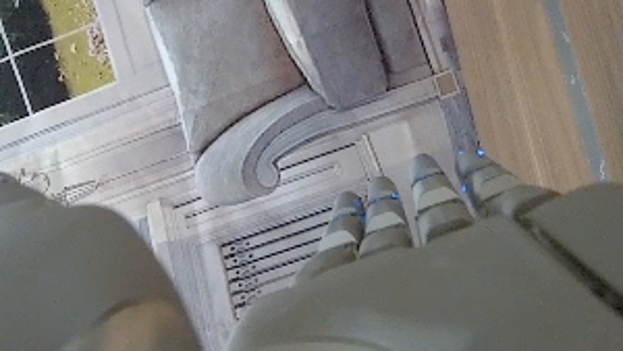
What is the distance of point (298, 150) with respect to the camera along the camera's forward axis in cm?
54.6

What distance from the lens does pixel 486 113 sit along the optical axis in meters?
0.46

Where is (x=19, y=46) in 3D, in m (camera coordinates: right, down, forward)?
(-0.379, -0.155, 0.580)

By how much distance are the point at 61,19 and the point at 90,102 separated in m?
0.10

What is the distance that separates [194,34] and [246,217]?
21.7cm

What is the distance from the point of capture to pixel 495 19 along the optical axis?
368 mm

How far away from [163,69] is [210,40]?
0.232ft

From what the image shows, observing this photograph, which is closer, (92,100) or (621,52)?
(621,52)

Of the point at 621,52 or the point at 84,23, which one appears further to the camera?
the point at 84,23

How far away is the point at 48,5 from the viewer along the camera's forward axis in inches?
22.47

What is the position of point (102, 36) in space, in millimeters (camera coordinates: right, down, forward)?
(-267, -165, 571)

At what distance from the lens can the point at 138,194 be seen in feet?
1.86

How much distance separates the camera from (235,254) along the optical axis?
54.3cm

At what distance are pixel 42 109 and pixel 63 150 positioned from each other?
5.7 cm

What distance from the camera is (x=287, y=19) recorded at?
21.54 inches

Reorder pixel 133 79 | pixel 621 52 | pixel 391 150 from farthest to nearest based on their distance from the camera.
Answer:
1. pixel 133 79
2. pixel 391 150
3. pixel 621 52

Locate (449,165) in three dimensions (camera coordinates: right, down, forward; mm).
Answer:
(155, -13, 527)

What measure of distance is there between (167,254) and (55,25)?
12.07 inches

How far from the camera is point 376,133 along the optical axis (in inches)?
21.12

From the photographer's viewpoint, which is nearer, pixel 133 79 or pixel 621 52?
pixel 621 52

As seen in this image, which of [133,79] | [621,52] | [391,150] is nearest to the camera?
[621,52]

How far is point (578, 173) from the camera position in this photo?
11.55 inches

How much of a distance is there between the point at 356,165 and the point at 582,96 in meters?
0.29
